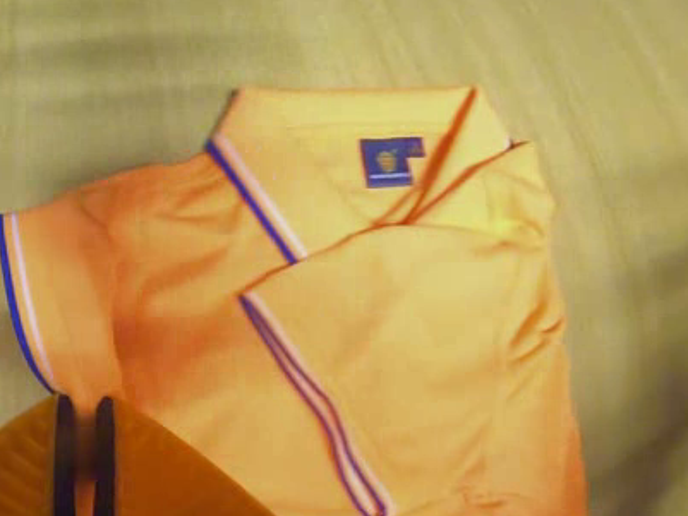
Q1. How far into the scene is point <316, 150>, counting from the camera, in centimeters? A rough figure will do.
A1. 30 centimeters

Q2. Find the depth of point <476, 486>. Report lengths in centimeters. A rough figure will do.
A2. 28 centimeters

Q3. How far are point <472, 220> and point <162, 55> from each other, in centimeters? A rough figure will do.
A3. 22 centimeters

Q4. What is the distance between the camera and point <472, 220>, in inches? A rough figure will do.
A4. 13 inches

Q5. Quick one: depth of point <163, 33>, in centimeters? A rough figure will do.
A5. 31 centimeters

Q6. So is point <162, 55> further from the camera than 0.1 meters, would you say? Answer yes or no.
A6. Yes

